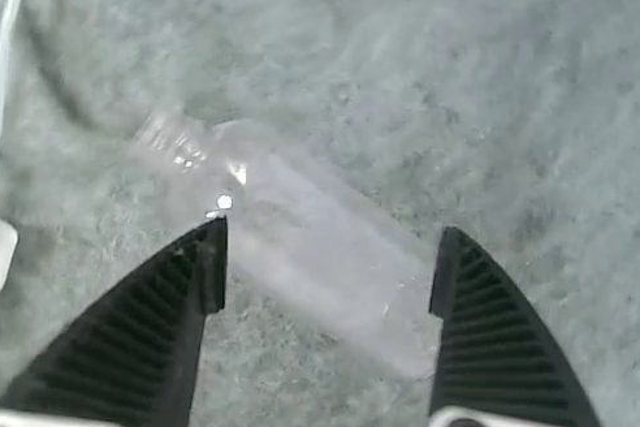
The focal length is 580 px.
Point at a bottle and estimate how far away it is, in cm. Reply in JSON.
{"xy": [310, 240], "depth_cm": 20.6}
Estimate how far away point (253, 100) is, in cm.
19.0
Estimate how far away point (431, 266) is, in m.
0.22
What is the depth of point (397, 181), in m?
0.21
